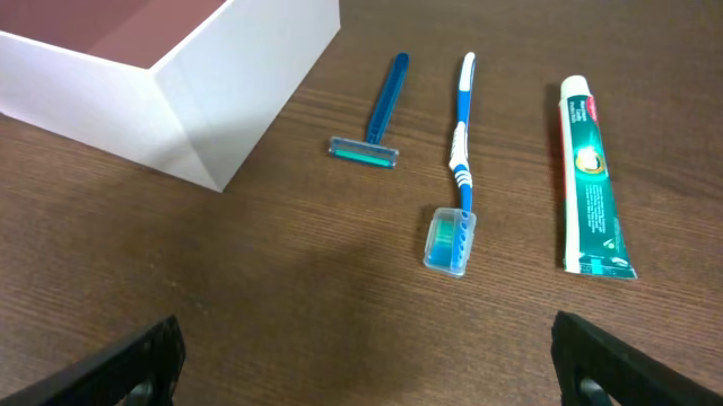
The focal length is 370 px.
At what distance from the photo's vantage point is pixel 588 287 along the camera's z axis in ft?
0.636

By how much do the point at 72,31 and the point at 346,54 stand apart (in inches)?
9.99

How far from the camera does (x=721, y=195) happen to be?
0.222 meters

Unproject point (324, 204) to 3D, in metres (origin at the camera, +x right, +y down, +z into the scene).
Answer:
(-0.020, 0.002, 0.225)

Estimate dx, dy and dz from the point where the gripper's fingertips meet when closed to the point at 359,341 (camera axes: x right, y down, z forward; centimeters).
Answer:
(0.1, 3.5, 8.7)

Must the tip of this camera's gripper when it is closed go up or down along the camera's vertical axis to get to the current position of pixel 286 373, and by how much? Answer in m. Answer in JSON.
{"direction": "down", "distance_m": 0.048}

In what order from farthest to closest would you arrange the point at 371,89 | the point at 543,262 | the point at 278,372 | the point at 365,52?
the point at 365,52 → the point at 371,89 → the point at 543,262 → the point at 278,372

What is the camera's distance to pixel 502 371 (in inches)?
6.80

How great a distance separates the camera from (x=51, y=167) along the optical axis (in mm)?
246

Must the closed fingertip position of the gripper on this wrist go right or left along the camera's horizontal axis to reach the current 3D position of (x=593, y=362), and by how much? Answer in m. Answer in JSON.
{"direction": "right", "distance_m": 0.050}

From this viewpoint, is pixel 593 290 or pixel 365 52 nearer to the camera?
pixel 593 290

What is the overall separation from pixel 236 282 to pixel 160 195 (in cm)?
8.2

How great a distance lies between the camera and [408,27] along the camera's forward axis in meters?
0.323

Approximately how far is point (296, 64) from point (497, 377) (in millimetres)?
229

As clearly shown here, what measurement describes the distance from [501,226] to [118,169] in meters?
0.249

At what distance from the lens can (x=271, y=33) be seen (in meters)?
0.220

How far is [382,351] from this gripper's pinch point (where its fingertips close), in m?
0.093

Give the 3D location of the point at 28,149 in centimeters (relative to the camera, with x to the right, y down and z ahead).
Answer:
(-23.2, -3.7, 25.5)

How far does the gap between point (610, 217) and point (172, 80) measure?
0.236 meters

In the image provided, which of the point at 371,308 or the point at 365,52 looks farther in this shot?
the point at 365,52

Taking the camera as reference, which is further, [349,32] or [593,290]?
[349,32]

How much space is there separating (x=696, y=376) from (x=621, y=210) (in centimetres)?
9.0

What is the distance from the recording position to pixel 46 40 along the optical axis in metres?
0.326

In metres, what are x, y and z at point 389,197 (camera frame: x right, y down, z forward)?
(0.019, -0.002, 0.227)

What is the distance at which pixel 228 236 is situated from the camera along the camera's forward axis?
0.705 feet

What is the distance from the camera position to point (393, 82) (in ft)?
0.904

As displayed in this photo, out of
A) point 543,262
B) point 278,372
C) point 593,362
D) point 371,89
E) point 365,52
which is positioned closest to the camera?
point 593,362
